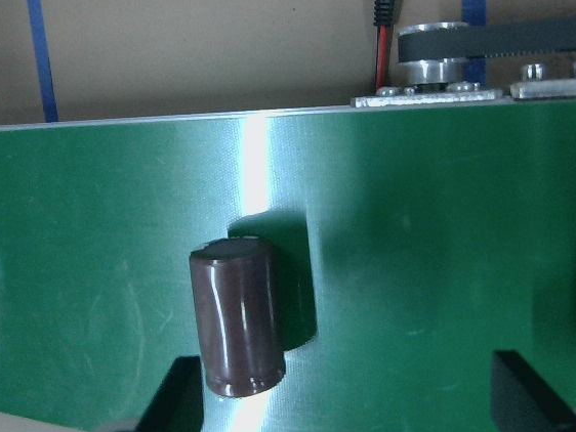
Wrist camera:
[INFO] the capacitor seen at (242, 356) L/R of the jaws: left
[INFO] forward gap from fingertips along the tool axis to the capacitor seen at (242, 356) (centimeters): 0.8
